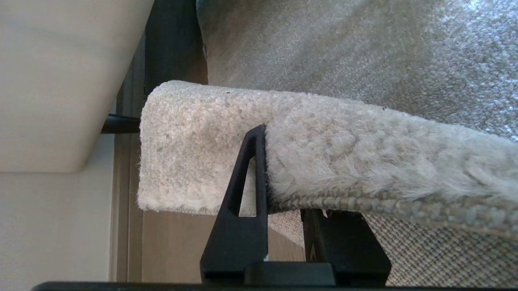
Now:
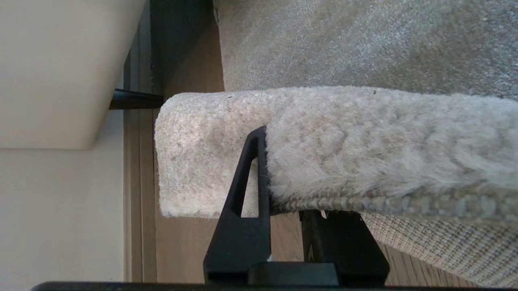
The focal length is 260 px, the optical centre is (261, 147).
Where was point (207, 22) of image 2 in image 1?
[197, 55]
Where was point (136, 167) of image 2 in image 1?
[125, 190]
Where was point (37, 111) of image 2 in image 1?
[30, 140]
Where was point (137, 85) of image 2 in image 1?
[130, 108]
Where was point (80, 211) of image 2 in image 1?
[66, 234]
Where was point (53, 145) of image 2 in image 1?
[43, 169]
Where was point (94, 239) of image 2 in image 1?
[79, 263]
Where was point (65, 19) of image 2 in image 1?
[62, 66]
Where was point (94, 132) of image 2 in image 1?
[84, 157]
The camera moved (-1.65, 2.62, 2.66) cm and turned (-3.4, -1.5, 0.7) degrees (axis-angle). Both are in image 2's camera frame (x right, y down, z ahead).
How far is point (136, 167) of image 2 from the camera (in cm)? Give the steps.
Match in image 1: (125, 190)
Lens distortion: small
Corrected for the turn = (125, 190) rotated by (3.4, 1.5, -0.7) degrees = (135, 175)
Disparity in y = 175 - 167 = 8 px, too small to triangulate
Depth by eye ~ 71.3 cm
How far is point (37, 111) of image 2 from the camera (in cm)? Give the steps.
Match in image 1: (30, 140)
Lens distortion: small
Corrected for the turn = (30, 140) rotated by (3.4, 1.5, -0.7) degrees = (41, 128)
Disparity in y = 128 - 111 = 17 px
Pixels from centre = 128 - 147 = -19 px
Depth = (focal length * move down - pixels from centre * move ahead) / disparity = (260 * 2.62 - (-19) * 2.66) / 17 = (681.2 - (-50.54)) / 17 = 731.74 / 17 = 43.0 cm
